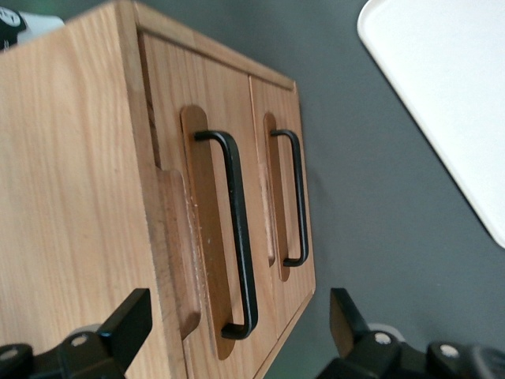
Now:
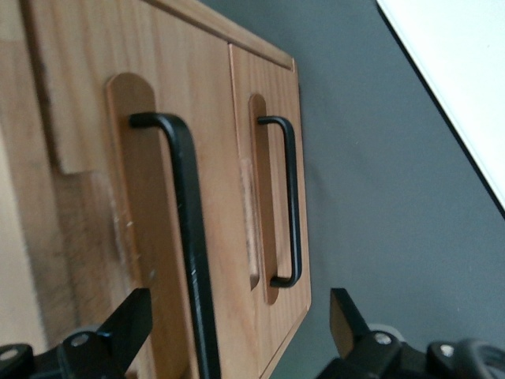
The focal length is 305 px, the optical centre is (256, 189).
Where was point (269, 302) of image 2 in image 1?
[283, 279]
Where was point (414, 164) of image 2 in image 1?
[397, 165]
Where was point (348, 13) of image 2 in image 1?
[338, 44]
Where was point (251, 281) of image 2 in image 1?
[269, 260]
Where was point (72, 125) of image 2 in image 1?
[165, 140]
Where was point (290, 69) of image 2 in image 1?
[292, 90]
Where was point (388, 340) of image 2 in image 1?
on the gripper
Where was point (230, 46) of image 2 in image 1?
[250, 78]
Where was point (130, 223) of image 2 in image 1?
[196, 205]
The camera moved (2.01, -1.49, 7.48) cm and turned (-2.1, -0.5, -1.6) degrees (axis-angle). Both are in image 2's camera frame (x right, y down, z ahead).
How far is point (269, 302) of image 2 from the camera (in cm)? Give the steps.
In image 1: (283, 279)
Lens distortion: small
Without the rotation = (283, 279) rotated by (2.1, 0.5, 1.6) degrees = (283, 268)
Shift in y = 268 − 302 = -34 px
Pixels from centre = 268 − 189 = 79 px
Depth = (focal length × move down − pixels from centre × move ahead) / shift = (305 × (-1.49) − 79 × 7.48) / (-34) = (-454.45 − 590.92) / (-34) = -1045.37 / (-34) = 30.7 cm
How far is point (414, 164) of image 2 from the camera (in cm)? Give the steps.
In image 1: (397, 165)
Lens distortion: small
Without the rotation = (397, 165) rotated by (2.1, 0.5, 1.6) degrees = (401, 158)
Shift in x = 401 − 414 = -13 px
Pixels from centre = 401 − 256 = 145 px
Depth = (focal length × move right − pixels from centre × move ahead) / shift = (305 × 2.01 − 145 × 7.48) / (-13) = (613.05 − 1084.6) / (-13) = -471.55 / (-13) = 36.3 cm
